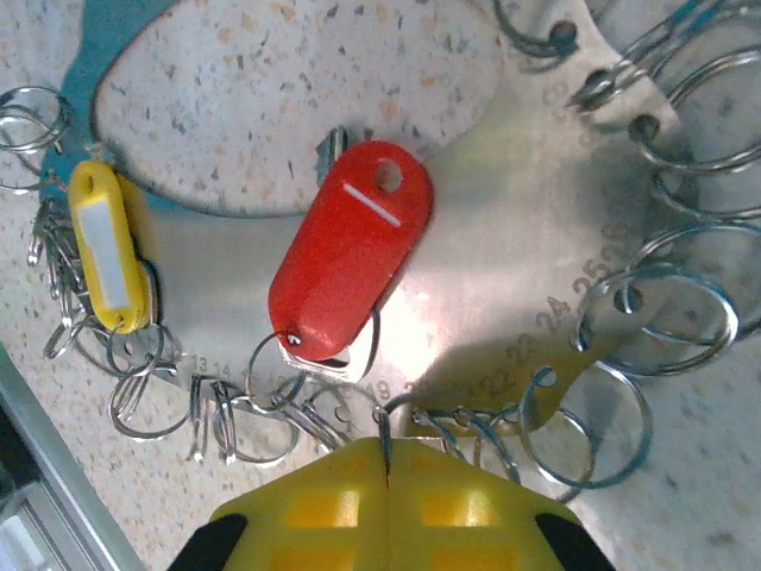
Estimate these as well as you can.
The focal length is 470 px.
**Question:** What's the actual width across the red key at (351,250) (m)?
**Answer:** 0.022

**Question:** how long the red key at (351,250) in real life
[m]
**Answer:** 0.050

**Question:** In terms of depth, which comes first from the camera: the yellow key at (107,244) or the red key at (351,250)?
**Answer:** red key

**Question:** What would a ruler say the yellow key at (107,244) is, lengthwise (m)?
**Answer:** 0.049

